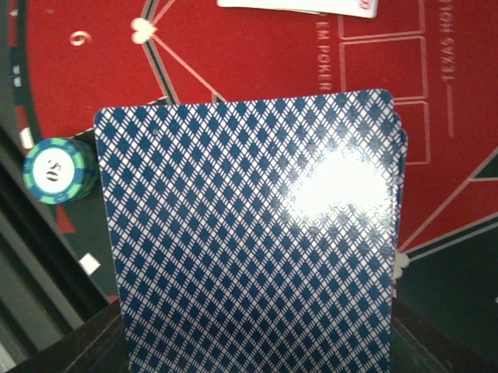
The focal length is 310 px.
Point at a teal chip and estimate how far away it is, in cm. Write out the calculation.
Pixel: (54, 171)
Edge pixels: (53, 138), (66, 201)
Apparent size = √((66 - 53)² + (201 - 138)²) = 64 px
Physical size ≈ 3.9 cm
Depth = focal length × physical size / apparent size = 310 × 3.9 / 64 = 18.9 cm
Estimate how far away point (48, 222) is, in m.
0.20
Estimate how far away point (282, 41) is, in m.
0.18
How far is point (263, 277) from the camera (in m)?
0.07
